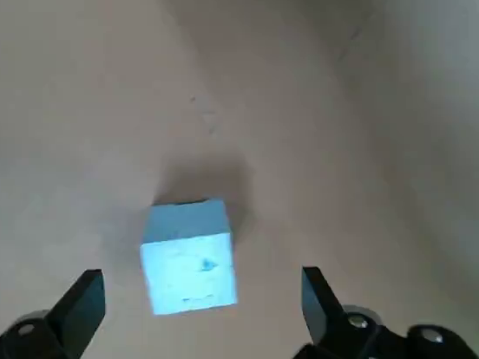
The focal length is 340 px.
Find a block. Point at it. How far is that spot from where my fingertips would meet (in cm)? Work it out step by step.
Where the fingertips would meet: pixel (205, 270), depth ~ 15.6 cm
Block: pixel (188, 254), depth ~ 23.4 cm
Ahead = object depth - fingertip depth = 23.4 - 15.6 = 7.8 cm
Right of the fingertips ~ -1.6 cm
Down from the fingertips ~ 1.7 cm
Straight-line distance = sqrt(ahead**2 + right**2 + down**2) = sqrt(7.8**2 + (-1.6)**2 + 1.7**2) = 8.1 cm
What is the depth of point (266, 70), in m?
0.255
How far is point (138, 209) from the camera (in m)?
0.278
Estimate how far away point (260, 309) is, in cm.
31.4
